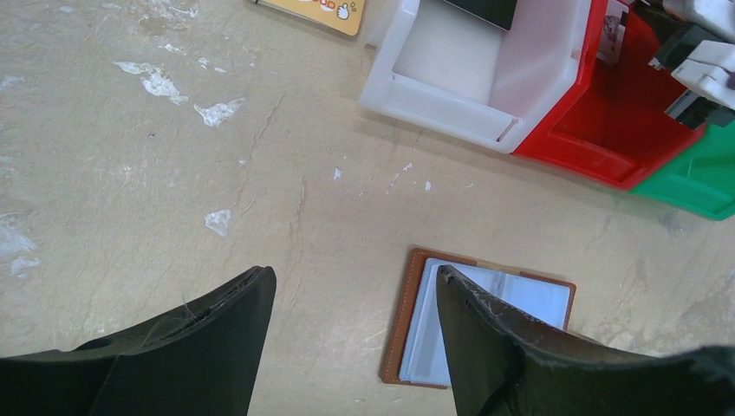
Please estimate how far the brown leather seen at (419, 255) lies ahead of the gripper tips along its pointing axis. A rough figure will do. 0.08 meters.
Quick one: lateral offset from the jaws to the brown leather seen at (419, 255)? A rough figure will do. Right: 0.04 meters.
